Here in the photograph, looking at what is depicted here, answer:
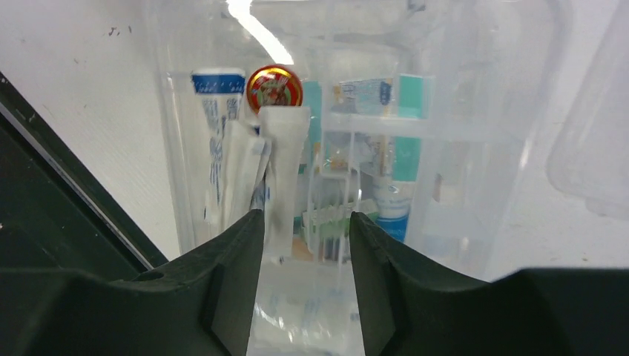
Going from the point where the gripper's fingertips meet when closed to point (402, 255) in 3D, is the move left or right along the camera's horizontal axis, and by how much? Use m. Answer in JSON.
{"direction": "right", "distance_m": 0.028}

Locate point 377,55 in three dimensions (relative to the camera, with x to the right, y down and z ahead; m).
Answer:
(0.055, -0.102, 0.269)

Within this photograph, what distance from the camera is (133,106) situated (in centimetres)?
29.1

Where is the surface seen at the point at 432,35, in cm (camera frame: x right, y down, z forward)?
(9.9, -11.6, 26.3)

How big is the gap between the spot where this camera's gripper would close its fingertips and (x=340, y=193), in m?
0.154

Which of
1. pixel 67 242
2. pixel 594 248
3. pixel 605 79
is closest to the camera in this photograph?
pixel 605 79

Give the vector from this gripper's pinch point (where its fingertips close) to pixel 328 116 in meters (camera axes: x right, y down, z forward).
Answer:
(0.018, -0.072, 0.134)

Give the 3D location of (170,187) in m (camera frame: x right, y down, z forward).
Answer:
(-0.136, 0.009, 0.309)

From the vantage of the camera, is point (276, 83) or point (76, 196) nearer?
point (276, 83)

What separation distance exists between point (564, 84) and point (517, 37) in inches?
2.26

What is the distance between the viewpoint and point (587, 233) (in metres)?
0.297

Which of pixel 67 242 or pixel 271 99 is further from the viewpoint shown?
pixel 67 242

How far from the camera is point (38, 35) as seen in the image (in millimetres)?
280

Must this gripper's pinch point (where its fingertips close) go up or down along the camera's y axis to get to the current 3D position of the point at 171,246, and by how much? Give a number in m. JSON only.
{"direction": "down", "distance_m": 0.052}

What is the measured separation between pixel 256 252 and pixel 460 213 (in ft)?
0.767

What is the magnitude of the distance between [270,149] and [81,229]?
0.890 ft

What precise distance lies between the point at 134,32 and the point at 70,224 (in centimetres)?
20.2

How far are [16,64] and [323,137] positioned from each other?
28.4cm

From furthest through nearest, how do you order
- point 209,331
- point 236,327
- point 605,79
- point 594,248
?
point 594,248 > point 605,79 > point 236,327 > point 209,331

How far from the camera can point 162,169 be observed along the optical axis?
304 millimetres

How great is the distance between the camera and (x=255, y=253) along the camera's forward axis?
12.5 centimetres

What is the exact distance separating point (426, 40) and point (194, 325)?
0.897 feet

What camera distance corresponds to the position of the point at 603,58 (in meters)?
0.260

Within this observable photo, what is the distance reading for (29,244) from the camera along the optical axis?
32.8 cm

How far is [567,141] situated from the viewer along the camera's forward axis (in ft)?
0.909

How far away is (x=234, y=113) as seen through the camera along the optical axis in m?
0.173
